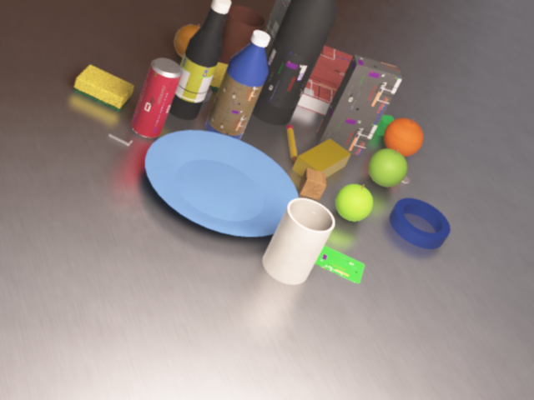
Measure the straight-line distance from the sponge at (103, 87) to the cup at (239, 30). (in centimeters) Return JSON.
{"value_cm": 33}

How far back from the lens is the can at (156, 97), in centimeters? Return JSON.
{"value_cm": 157}

Can you see whether the cup at (239, 30) or the mug at (298, 241) is farther from the camera? Return JSON.
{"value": "cup"}

Calculate the distance from the can at (156, 97) to the spot at pixel (241, 395). (in centimeters) Return JSON.
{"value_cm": 55}

Say the depth of the sponge at (103, 87). (in centimeters) Return JSON.
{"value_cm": 164}

Is the spot at pixel (281, 72) nearer the camera than the spot at pixel (340, 62) is? Return JSON.
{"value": true}

What's the as-the-crow-flies distance from the spot at pixel (219, 199) to the mug at (298, 241), in centimeters? Return JSON.
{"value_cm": 20}

